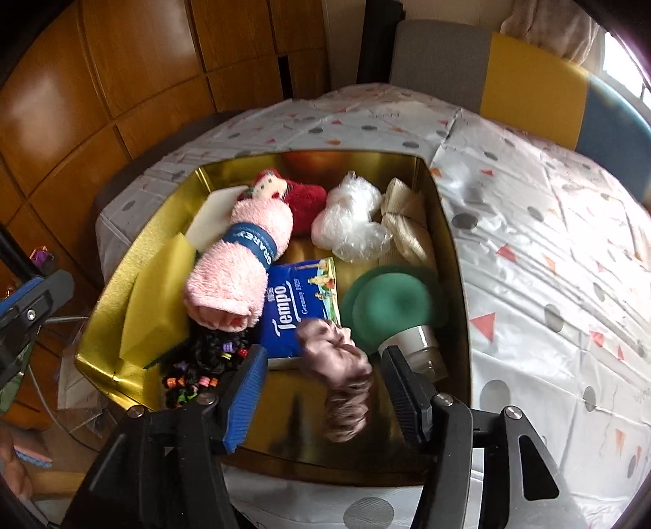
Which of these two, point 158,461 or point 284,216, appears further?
point 284,216

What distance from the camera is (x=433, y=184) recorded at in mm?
193

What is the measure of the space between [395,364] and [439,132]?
1.582ft

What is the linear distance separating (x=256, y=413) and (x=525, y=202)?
0.412 meters

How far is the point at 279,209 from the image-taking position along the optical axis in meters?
0.192

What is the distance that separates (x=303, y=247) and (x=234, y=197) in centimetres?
10.2

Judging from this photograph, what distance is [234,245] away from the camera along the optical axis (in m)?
0.152

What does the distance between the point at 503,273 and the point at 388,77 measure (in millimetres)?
1022

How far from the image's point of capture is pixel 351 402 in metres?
0.113

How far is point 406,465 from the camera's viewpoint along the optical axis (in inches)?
4.68

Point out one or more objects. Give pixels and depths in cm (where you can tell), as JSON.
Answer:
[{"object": "blurred pink scrunchie", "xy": [342, 379], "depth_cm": 10.9}, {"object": "red doll", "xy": [291, 193], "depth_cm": 23.7}, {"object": "yellow sponge", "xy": [157, 299], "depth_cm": 14.9}, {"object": "green sponge", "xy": [391, 303], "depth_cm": 15.0}, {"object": "gold tin", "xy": [450, 228]}, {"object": "rolled pink towel", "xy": [240, 265], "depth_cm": 14.4}]

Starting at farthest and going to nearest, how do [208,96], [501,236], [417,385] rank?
[208,96] → [501,236] → [417,385]

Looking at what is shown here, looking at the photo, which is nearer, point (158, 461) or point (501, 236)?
point (158, 461)

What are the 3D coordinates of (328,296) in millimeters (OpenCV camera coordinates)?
(3, 8, 165)

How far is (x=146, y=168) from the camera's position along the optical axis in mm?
477

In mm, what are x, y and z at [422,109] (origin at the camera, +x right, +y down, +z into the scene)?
(236, -418, 455)

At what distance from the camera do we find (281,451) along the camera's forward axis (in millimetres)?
134

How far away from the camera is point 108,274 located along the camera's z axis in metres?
0.259
